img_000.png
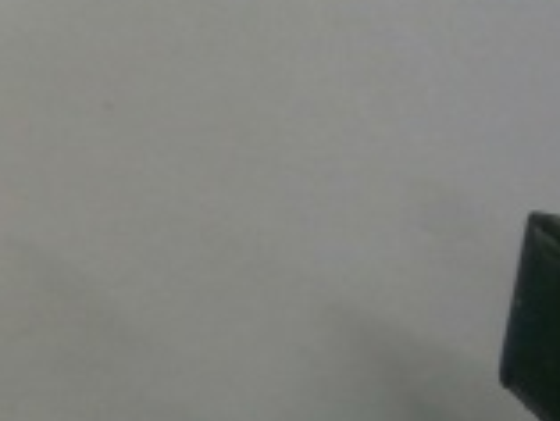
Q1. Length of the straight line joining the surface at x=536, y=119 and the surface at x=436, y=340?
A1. Roughly 4.7 centimeters.

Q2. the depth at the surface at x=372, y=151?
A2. Roughly 14.1 centimeters.

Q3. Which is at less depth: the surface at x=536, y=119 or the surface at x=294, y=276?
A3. The surface at x=294, y=276.

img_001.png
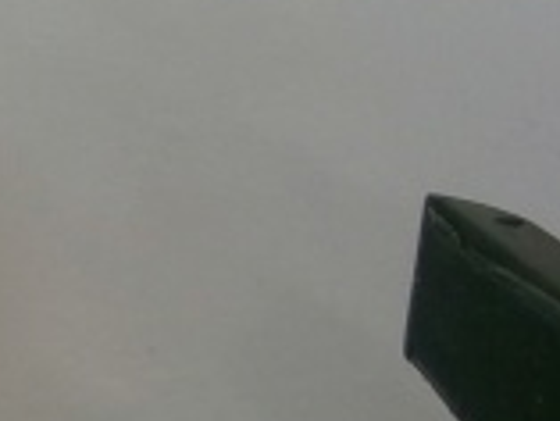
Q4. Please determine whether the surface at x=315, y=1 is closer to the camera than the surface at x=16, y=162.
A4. No.

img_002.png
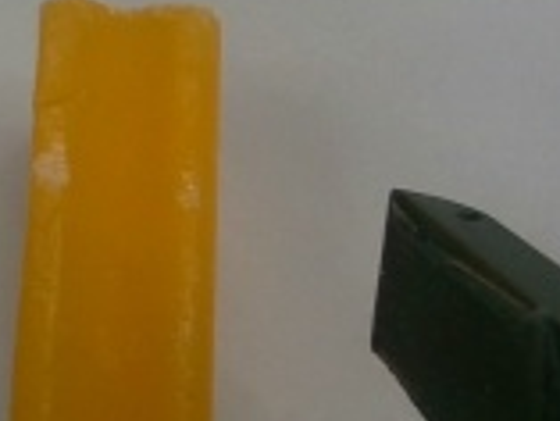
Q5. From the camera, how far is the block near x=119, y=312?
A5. Roughly 10.6 centimeters.

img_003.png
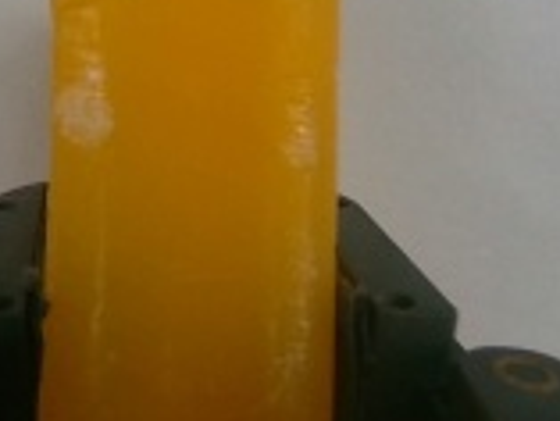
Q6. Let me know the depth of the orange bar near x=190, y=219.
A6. Roughly 8.0 centimeters.

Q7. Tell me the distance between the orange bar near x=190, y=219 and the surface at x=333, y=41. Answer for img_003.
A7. Roughly 2.5 centimeters.

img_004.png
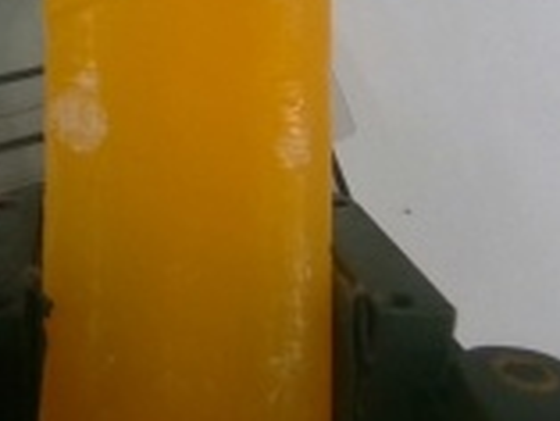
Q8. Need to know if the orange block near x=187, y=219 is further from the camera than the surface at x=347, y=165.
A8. No.

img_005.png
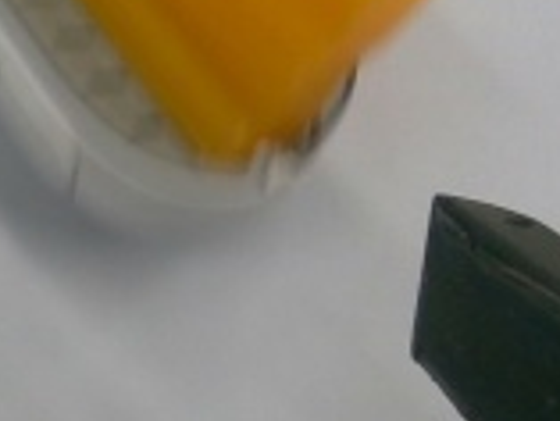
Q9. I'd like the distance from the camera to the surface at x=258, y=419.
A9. Roughly 21.3 centimeters.

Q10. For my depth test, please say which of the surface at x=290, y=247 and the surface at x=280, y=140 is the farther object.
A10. The surface at x=290, y=247.

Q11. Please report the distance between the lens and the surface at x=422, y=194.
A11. Roughly 25.0 centimeters.

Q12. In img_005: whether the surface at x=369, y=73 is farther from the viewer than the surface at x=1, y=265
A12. Yes.

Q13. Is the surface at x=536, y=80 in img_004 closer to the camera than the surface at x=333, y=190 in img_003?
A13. No.

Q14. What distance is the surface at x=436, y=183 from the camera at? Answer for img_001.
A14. Roughly 22.0 centimeters.

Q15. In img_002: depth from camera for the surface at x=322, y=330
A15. Roughly 18.3 centimeters.

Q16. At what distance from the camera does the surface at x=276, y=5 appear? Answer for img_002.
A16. Roughly 19.5 centimeters.

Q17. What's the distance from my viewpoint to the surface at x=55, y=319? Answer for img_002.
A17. Roughly 10.3 centimeters.

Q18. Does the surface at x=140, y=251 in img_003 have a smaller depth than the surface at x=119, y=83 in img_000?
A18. Yes.

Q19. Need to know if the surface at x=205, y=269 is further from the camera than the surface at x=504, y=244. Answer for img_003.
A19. No.

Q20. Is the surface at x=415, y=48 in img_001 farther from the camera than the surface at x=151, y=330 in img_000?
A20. Yes.

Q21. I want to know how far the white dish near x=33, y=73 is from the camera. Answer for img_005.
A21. Roughly 18.9 centimeters.

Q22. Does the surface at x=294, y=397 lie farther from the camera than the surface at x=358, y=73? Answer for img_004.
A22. No.

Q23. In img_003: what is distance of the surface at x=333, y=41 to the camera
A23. Roughly 8.6 centimeters.

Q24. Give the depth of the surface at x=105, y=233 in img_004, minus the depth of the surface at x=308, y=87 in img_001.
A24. -14.9 centimeters.

